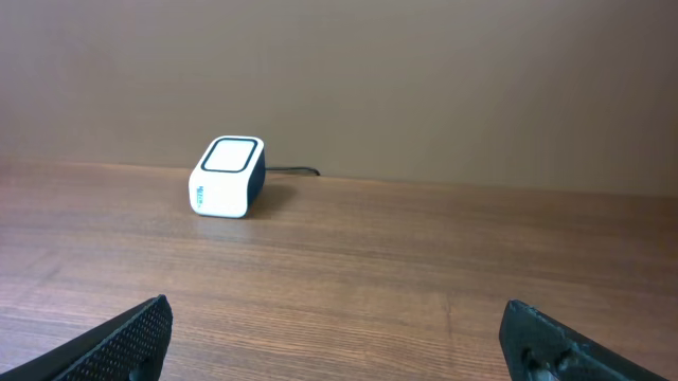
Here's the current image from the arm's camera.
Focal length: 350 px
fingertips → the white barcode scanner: 17in
